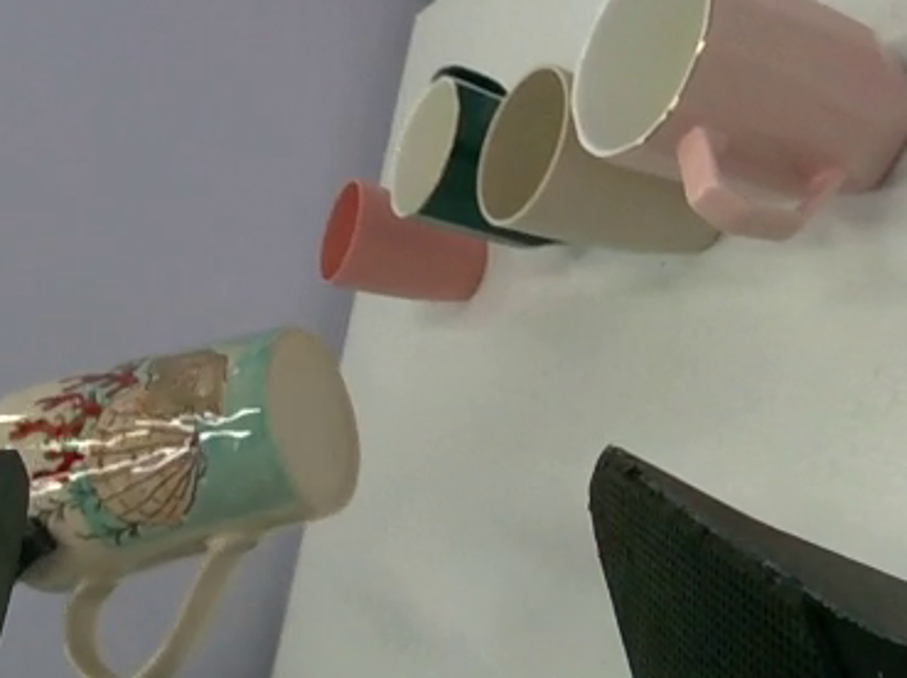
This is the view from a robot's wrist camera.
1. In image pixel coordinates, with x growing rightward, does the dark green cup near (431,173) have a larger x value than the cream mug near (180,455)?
yes
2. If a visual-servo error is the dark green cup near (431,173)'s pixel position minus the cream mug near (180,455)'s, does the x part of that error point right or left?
right
